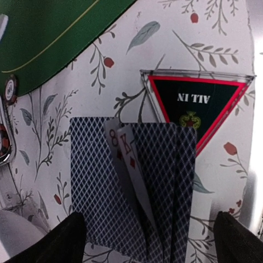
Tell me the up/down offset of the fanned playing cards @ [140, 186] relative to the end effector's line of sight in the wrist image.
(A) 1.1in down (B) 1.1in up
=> B
